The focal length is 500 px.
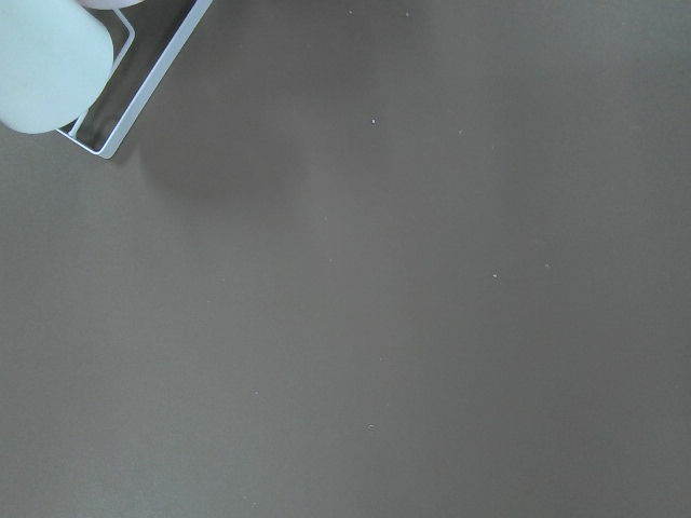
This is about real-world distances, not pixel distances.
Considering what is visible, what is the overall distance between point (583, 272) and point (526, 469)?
0.138m

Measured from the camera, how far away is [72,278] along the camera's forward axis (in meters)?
0.356

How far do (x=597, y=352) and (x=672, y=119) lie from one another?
0.541ft

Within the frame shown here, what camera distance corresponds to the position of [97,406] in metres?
0.352

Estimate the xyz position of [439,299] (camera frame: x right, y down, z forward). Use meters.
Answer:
(0.064, 0.026, 0.343)

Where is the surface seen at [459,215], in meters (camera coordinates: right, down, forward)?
(0.077, -0.032, 0.344)

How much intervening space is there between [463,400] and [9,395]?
1.049 feet

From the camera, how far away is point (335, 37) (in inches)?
13.83

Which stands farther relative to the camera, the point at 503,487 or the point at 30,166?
the point at 30,166

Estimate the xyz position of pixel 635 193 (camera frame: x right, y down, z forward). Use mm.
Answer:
(194, -46, 337)

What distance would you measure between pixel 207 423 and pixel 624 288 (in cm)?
29.8

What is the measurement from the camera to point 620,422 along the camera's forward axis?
0.334m

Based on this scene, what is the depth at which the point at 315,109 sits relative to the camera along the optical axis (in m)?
0.351

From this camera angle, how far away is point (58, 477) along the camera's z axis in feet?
1.156

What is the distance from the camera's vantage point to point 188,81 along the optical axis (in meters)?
0.355

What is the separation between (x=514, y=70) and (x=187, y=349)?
29.7cm

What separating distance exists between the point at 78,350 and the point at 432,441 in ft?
0.837

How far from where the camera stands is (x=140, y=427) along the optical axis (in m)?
0.350

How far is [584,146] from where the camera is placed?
34.0cm
